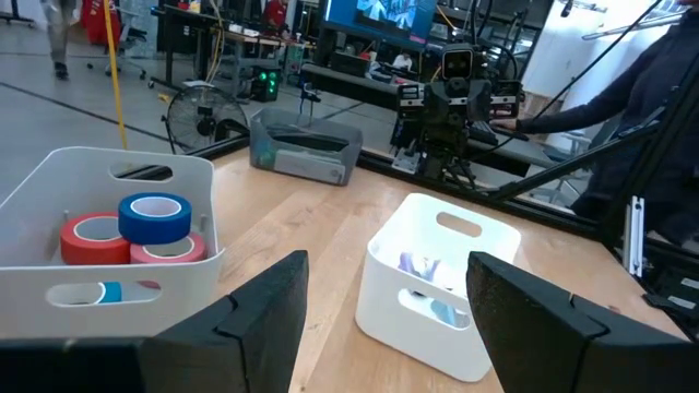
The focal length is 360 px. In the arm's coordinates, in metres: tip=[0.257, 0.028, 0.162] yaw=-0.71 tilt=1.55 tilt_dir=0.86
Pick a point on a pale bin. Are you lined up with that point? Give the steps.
Pale bin: pixel (66, 180)
Going straight down, the gripper lands: below the picture
Gap right in the picture ≈ -0.259 m
Gap up in the picture ≈ 0.212 m
Picture right, in the arm's axes = (cos(yaw), sin(yaw)) = (cos(-0.71), sin(-0.71)) = (0.758, -0.652)
Picture up, in the arm's axes = (-sin(yaw), cos(yaw)) = (0.652, 0.758)
Move = gap right × picture right + gap up × picture up = -0.259 × (0.758, -0.652) + 0.212 × (0.652, 0.758) = (-0.058, 0.330) m
Target = tip + move = (0.257, 0.028) + (-0.058, 0.330) = (0.199, 0.358) m
Distance to move = √((-0.058)² + 0.330²) = 0.335 m
Lined up (within 0.02 m)? 0.335 ≥ 0.02, so no
